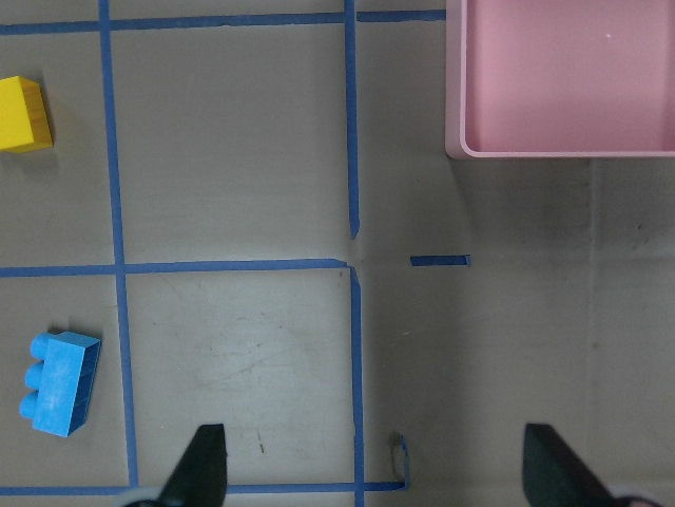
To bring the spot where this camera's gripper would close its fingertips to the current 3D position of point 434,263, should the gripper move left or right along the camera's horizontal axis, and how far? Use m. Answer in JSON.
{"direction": "right", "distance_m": 0.083}

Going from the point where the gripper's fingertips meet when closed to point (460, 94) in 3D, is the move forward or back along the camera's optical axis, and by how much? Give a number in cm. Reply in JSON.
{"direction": "forward", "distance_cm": 23.4}

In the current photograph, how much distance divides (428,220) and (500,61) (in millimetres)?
167

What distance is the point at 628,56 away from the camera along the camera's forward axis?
472mm

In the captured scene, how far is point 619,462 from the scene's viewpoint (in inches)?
20.21

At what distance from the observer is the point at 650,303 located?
0.497 meters

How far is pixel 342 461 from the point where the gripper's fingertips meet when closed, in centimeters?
39.0

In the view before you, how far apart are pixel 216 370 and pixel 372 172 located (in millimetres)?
259

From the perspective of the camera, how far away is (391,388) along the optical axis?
0.509 metres

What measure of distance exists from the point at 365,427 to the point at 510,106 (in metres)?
0.356

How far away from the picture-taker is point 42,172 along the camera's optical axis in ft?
1.619

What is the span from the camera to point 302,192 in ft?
1.613

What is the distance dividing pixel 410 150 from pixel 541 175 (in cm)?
13.2

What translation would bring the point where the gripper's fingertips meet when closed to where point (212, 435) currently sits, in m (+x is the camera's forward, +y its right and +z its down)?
(-0.025, -0.048, -0.008)

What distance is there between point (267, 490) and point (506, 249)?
355 millimetres

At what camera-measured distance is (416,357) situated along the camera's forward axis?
50.5 cm

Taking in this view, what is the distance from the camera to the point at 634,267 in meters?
0.494

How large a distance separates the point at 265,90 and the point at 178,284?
214 millimetres

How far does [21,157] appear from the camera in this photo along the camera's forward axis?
492mm

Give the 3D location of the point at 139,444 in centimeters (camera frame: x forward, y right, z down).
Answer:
(51.8, -21.2, 20.0)

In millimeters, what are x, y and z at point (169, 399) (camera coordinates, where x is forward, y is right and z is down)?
(513, -179, 151)

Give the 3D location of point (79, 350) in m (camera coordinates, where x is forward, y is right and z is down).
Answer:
(0.476, -0.254, 0.092)
